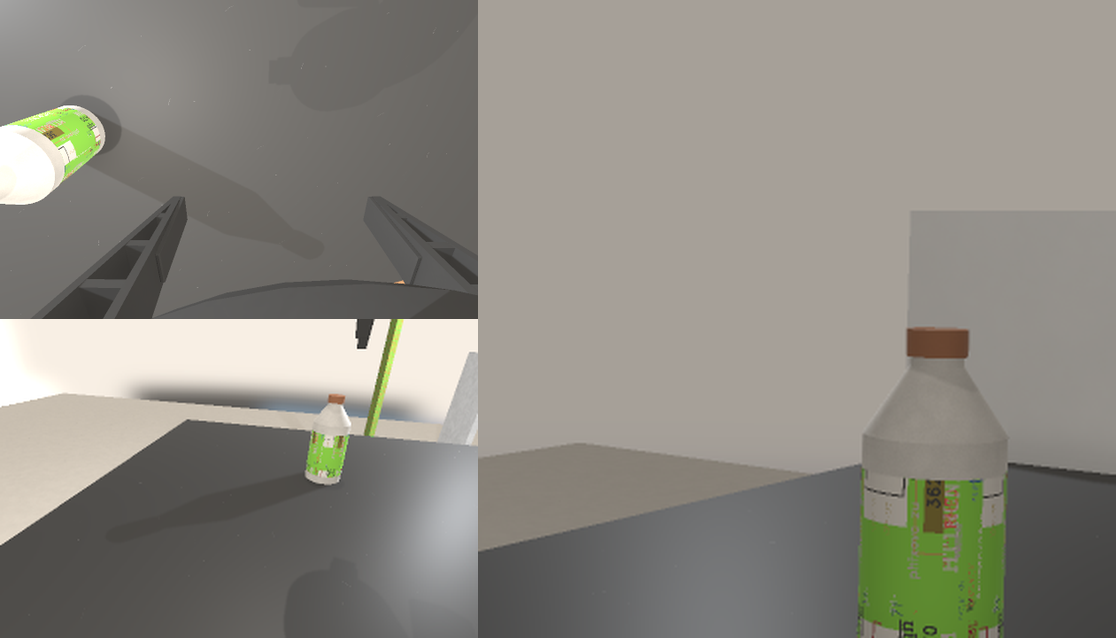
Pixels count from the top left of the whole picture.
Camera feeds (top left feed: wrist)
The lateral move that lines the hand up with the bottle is 19 cm left.
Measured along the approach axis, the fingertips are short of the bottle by 10 cm.
